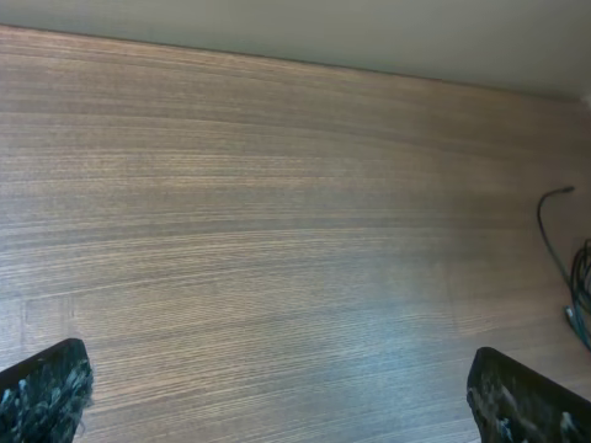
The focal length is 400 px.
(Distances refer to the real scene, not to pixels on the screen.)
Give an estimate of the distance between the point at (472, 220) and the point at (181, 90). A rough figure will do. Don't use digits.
Forty-four centimetres.
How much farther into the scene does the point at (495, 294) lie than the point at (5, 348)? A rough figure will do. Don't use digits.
Twenty-four centimetres.
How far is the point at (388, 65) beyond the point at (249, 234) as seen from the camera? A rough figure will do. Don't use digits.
Sixteen centimetres.
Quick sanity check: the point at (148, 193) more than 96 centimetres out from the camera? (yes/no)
No.
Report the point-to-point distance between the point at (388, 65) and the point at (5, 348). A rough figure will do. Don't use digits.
Fifty-eight centimetres.
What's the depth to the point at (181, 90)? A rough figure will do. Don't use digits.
Forty-six centimetres.
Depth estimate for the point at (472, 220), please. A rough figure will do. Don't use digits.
Fifty-eight centimetres.
